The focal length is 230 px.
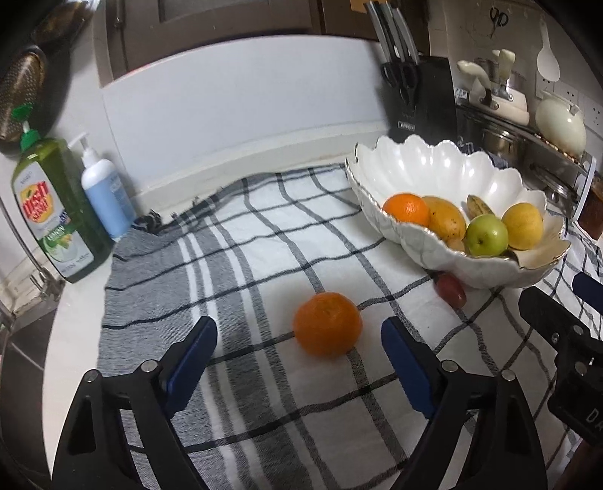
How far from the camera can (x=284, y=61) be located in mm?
285

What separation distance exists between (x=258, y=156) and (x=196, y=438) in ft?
1.287

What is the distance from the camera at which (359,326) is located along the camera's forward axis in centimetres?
15.2

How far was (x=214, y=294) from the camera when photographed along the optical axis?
0.674 feet

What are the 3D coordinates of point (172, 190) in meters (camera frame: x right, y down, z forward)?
(-0.212, -0.111, 0.338)

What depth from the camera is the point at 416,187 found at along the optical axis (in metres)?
0.296

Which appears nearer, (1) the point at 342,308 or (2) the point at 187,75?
(1) the point at 342,308

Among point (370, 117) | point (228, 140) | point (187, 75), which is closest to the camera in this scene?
point (187, 75)

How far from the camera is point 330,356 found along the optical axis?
0.488 feet

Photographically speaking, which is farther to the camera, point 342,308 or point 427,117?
point 427,117

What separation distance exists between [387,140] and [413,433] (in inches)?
13.51

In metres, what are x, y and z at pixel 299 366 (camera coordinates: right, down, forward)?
(0.000, 0.078, 0.150)

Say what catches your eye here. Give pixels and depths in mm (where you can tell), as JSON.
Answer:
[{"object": "small reddish fruit", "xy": [450, 290], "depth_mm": 167}, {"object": "loose orange", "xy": [327, 324], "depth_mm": 140}, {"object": "blue pump bottle", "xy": [106, 196], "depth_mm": 237}, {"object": "white bowl", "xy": [381, 222], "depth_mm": 184}, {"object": "green dish-soap bottle", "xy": [57, 211]}, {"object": "checked cloth", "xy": [264, 241], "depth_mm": 252}]

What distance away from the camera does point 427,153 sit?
29.5cm

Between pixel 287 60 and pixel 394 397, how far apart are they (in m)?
0.458

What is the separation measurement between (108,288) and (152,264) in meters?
0.071

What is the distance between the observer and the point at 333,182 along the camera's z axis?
1.105ft

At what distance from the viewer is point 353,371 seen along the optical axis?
0.143 metres
